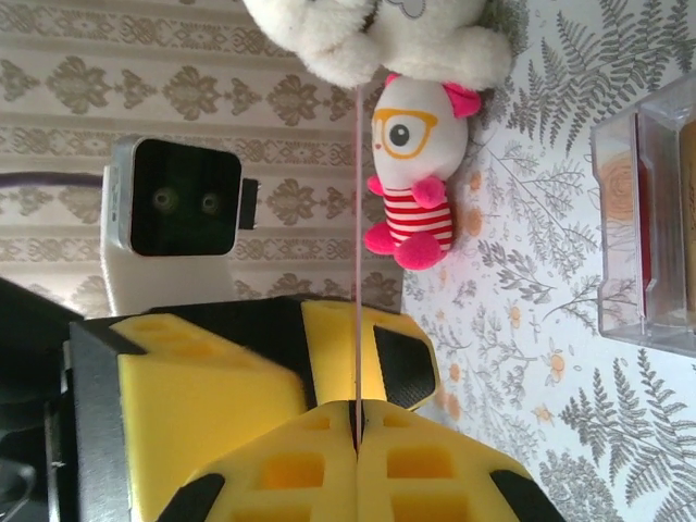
pixel x=369, y=102-pixel x=644, y=163 closer to camera: Pixel x=644, y=163
closer: pixel x=293, y=22 or pixel x=680, y=49: Pixel x=680, y=49
pixel x=491, y=39 camera range: 0.344 meters
pixel x=608, y=62 depth: 0.253 meters
range to pixel x=262, y=332: 0.172 meters
